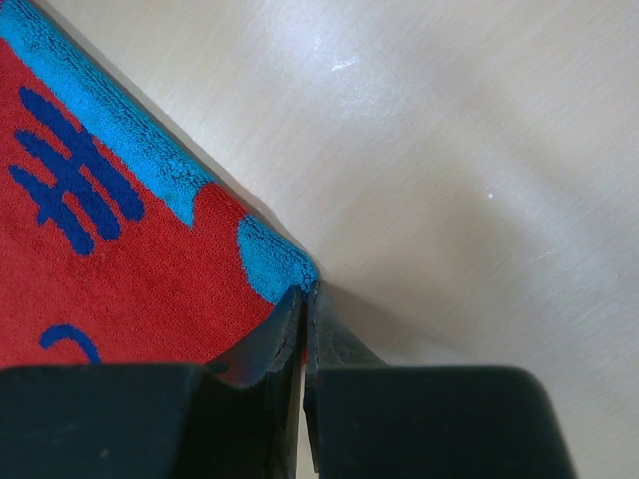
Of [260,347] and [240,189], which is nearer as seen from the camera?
[260,347]

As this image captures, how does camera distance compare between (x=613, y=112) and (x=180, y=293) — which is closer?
(x=613, y=112)

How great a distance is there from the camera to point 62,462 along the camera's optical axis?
0.096ft

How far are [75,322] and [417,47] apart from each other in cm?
17.9

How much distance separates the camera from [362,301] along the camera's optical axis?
145 millimetres

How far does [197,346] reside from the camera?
0.528 ft

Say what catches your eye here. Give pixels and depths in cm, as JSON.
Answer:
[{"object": "towel", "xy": [131, 259], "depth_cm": 16.2}]

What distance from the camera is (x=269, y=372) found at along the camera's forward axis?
2.75 inches

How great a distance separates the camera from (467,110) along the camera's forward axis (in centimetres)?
12.3

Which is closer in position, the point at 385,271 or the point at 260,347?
the point at 260,347

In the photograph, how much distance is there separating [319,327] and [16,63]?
0.169m

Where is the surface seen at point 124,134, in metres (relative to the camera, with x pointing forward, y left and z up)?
(0.153, 0.077, 0.042)

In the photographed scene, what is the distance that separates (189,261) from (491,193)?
11.3 cm

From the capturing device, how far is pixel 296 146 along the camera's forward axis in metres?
0.140

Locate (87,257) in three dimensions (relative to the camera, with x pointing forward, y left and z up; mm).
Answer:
(167, 100, -7)

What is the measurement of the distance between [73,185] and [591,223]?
0.193 meters

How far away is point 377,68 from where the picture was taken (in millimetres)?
128

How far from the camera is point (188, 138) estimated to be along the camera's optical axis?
0.151 m
